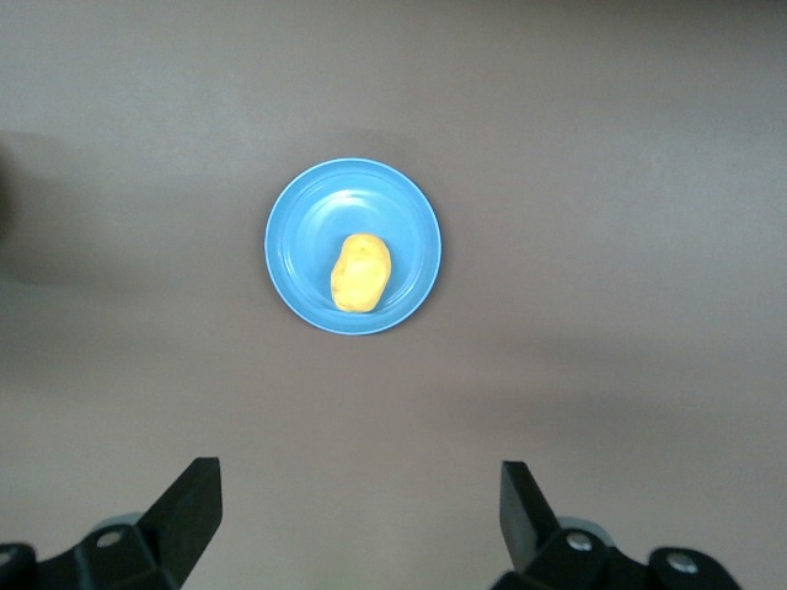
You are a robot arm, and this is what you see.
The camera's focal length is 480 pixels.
Operator: Sideways distance, fingertips to the potato?
Robot: My estimate is 23 mm left.
Operator: Sideways, where's the plate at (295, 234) compared to the fingertips?
Robot: It's 100 mm left.
Operator: From where this photo was taken, how far away is the plate?
Robot: Approximately 542 mm.
Operator: How far forward is the potato, measured from the fingertips along where the gripper points?
Robot: Close to 354 mm.
Operator: In the gripper's camera frame: up or down to point at the potato?
Robot: Up, in the camera frame.
Operator: How much up or down, in tool terms, separates the jaws' aim from the plate?
Robot: Jog 87 mm up.
